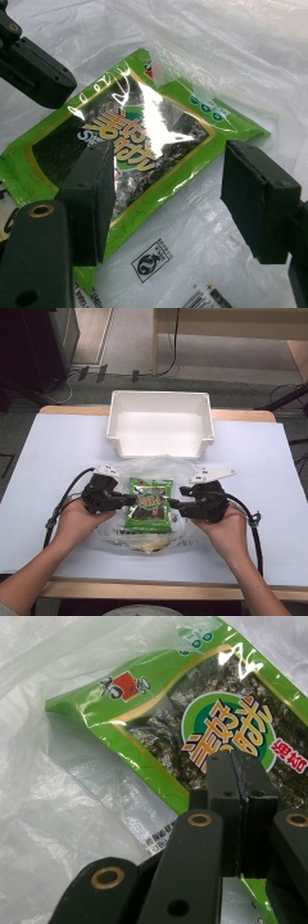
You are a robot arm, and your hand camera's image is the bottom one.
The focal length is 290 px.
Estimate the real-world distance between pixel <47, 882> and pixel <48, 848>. 1.3 centimetres
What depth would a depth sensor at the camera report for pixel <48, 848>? 12.8 centimetres
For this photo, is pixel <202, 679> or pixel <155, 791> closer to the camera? Pixel <155, 791>
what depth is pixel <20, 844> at 12.8 centimetres
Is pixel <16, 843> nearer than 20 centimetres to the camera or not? Yes
